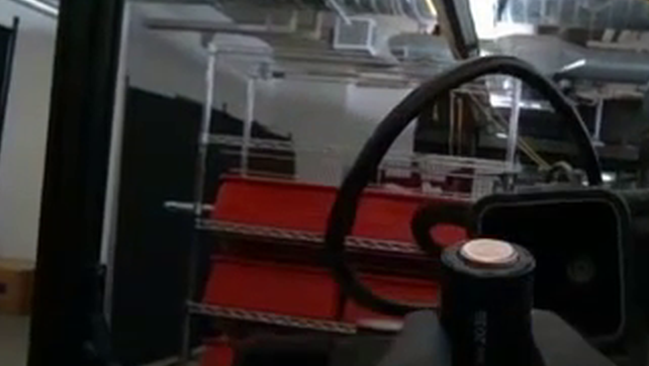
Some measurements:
Input: Am I right that point (415, 288) is closer to the camera than point (579, 282), or not?
Output: no
Input: Do you think point (445, 348) or point (393, 43) is closer to the camera?
Output: point (445, 348)
Input: what depth is point (324, 207) at
Give it in m.
Output: 2.46
Input: Estimate how far point (445, 348) lies from point (393, 43) in the physical scene. Give it in m.
Output: 4.96
Input: Quick one: depth of point (643, 61) in m?
Output: 4.49
Input: Depth of point (17, 251) from the viewer in m?
Output: 3.88
Input: Distance between point (17, 251) and point (324, 207) please
Give it in m.
Output: 2.23
